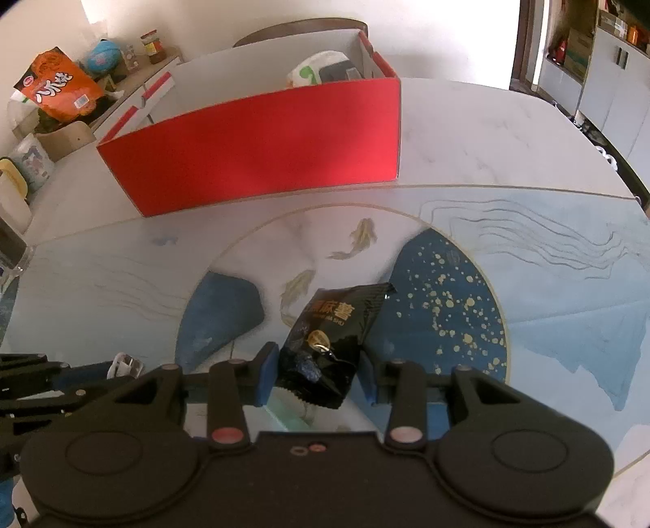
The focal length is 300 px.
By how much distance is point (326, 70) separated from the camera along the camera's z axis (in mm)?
226

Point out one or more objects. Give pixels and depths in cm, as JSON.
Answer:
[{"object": "black snack packet", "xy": [330, 337], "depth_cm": 13.2}]

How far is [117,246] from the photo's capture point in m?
0.29

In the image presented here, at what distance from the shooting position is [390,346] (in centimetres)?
19.4

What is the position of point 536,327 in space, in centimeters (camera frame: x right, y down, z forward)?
(16.3, 3.7, 18.2)

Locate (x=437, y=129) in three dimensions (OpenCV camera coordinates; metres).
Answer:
(0.148, -0.185, 0.323)

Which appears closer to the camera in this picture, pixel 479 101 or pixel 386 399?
pixel 386 399

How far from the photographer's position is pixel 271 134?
22.6 centimetres

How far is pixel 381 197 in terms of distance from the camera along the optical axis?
0.878 feet

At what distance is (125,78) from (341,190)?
3.702 ft

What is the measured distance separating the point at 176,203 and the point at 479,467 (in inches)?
12.87

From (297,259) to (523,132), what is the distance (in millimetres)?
361

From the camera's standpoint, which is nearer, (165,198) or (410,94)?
(165,198)

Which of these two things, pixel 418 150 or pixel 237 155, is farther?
pixel 418 150

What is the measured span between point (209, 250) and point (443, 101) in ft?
1.25

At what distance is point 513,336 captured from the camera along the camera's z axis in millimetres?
183

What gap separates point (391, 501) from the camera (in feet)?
0.12

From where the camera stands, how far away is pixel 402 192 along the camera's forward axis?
268 mm
